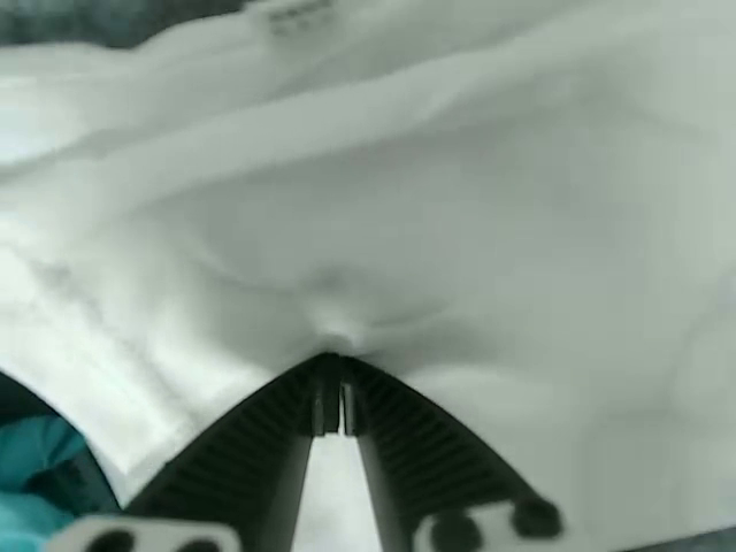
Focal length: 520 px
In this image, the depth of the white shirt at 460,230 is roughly 15 cm.
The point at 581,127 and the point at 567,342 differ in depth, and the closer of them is the point at 581,127.
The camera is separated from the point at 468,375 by 17 cm.
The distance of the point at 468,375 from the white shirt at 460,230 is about 5 cm.
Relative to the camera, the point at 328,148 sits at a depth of 14 cm.
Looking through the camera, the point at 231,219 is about 15 cm away.
